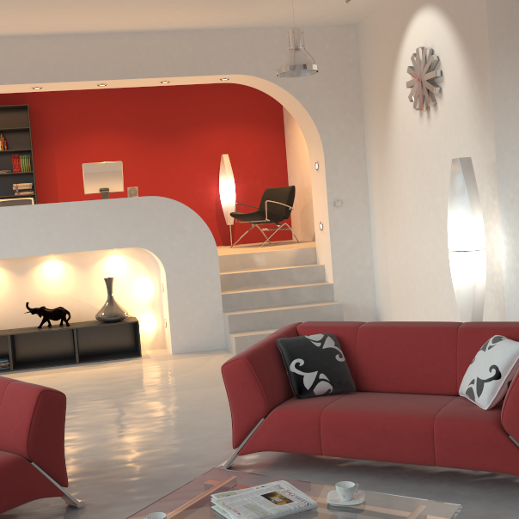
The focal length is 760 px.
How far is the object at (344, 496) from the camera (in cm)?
308.6
